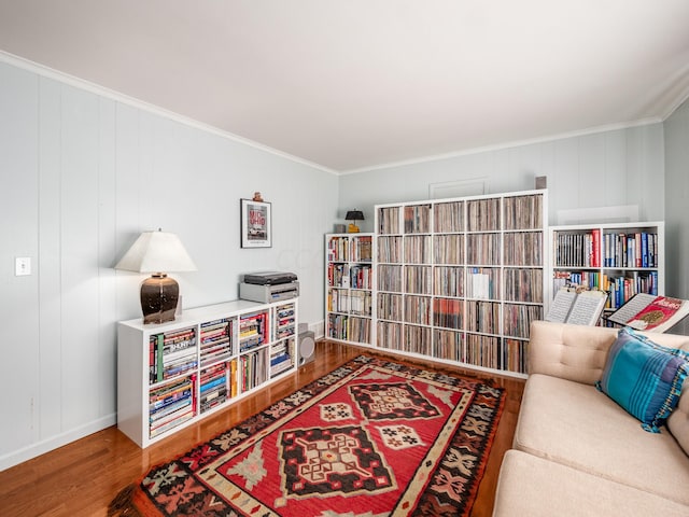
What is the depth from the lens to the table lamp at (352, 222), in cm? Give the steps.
Edge pixels: (354, 209), (354, 233)
Real size across the view ≈ 32.7 cm
Size in pixels = 233 - 209 = 24 px
Focal length ≈ 310 px
Distance from the camera = focal length × real size / size in pixels = 310 × 32.7 / 24 = 422.4 cm
